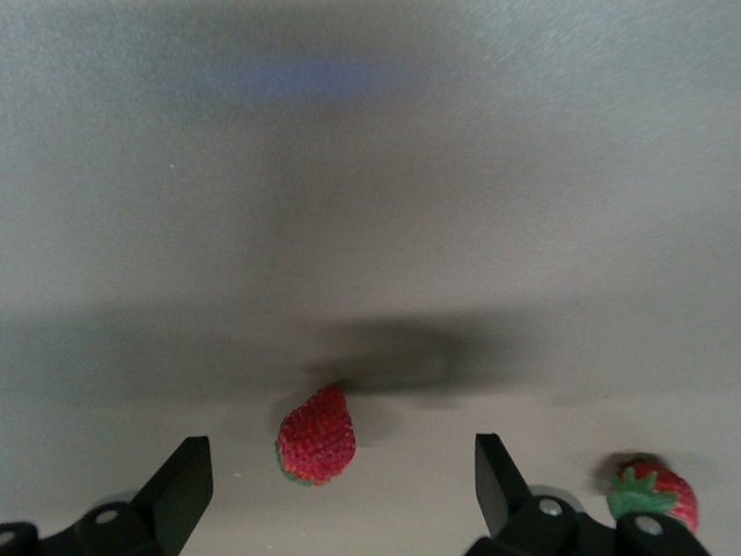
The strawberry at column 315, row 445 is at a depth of 171 millimeters.
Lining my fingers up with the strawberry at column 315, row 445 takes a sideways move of 11 millimeters left.
